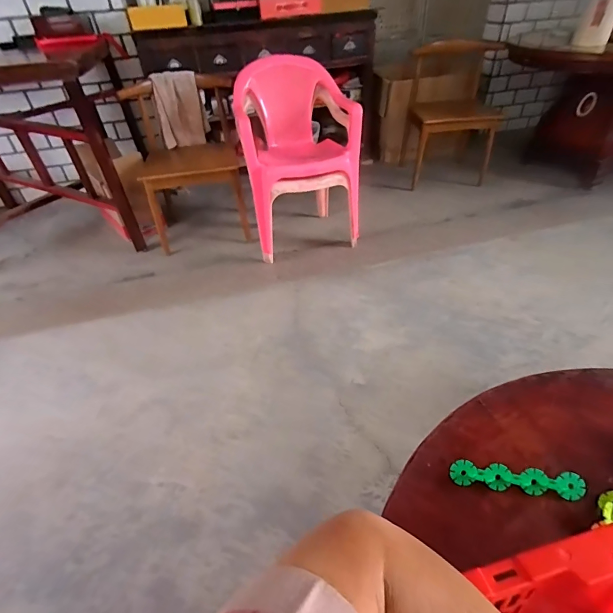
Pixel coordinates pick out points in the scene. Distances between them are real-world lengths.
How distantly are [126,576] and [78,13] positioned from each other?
2317mm

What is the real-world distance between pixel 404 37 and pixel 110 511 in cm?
266.9

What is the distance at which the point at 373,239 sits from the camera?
6.012 ft

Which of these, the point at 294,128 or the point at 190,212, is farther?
the point at 190,212

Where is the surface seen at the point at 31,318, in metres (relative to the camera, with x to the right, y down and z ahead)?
(-1.210, 0.053, 1.604)

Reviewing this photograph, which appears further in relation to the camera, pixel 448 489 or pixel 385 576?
pixel 448 489

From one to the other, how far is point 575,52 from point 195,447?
91.84 inches

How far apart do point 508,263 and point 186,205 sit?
5.626 feet

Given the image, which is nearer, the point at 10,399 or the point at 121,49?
the point at 10,399

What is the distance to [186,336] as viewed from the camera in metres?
1.377

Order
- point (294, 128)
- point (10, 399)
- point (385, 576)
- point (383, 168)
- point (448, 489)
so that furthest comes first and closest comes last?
point (383, 168)
point (294, 128)
point (10, 399)
point (448, 489)
point (385, 576)

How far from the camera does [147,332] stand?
54.58 inches

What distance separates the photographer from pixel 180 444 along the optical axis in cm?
109.3

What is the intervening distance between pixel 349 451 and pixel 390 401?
19.9cm

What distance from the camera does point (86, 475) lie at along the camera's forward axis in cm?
102.3

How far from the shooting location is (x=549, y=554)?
27.5cm

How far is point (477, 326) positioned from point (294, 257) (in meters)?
0.861

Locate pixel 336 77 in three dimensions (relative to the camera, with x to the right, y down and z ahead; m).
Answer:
(0.179, -1.372, 2.181)

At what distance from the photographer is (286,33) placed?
187.8cm

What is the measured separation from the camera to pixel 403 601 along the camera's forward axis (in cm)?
20.2

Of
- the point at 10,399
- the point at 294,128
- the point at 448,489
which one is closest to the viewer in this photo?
the point at 448,489

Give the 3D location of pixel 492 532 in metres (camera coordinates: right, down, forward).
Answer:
(0.220, 0.266, 0.429)

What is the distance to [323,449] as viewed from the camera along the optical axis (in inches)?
42.54
